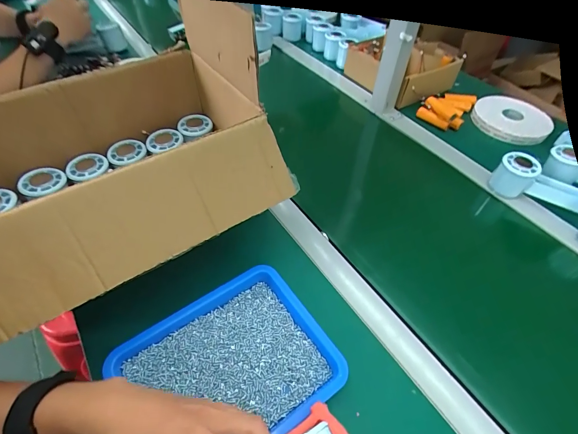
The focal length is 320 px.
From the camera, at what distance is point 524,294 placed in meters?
0.600

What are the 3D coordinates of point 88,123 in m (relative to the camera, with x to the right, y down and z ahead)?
(-0.302, -0.140, 0.483)

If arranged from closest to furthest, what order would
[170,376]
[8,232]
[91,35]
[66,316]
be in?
1. [8,232]
2. [170,376]
3. [66,316]
4. [91,35]

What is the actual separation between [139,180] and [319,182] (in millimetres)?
551

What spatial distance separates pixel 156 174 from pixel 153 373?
214 millimetres

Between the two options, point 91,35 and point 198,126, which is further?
point 91,35

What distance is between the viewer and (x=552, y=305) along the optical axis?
573 millimetres

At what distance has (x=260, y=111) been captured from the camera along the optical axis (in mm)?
393

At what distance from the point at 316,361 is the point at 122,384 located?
0.641 ft

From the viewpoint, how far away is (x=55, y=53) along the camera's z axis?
724mm

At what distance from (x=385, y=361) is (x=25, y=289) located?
377mm

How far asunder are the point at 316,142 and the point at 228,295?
475 mm

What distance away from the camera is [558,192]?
0.528 metres

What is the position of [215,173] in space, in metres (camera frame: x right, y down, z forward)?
(-0.081, -0.048, 0.354)

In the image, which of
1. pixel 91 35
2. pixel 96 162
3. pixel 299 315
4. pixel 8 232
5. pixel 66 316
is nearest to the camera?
pixel 8 232

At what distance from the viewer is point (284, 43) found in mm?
933

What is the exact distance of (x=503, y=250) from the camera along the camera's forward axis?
610 millimetres

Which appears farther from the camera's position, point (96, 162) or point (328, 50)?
point (328, 50)

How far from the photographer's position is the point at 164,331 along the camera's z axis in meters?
0.372

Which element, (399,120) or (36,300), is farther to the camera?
(399,120)

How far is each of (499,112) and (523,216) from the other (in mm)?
305

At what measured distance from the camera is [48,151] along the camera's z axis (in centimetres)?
50.1

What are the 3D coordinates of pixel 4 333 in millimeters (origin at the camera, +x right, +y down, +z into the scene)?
(-249, 102, 282)
